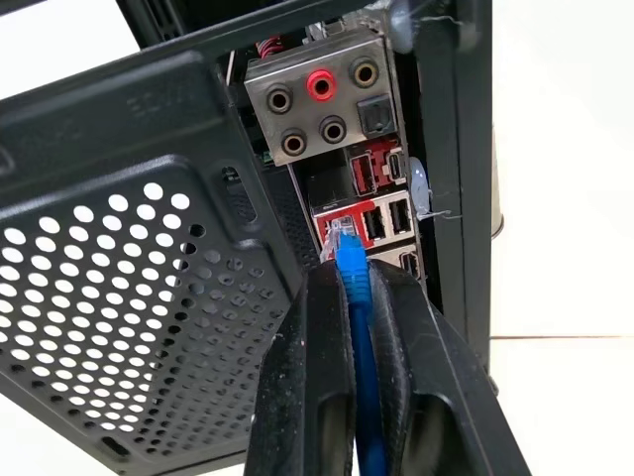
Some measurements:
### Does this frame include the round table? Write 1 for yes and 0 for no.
0

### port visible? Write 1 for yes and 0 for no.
1

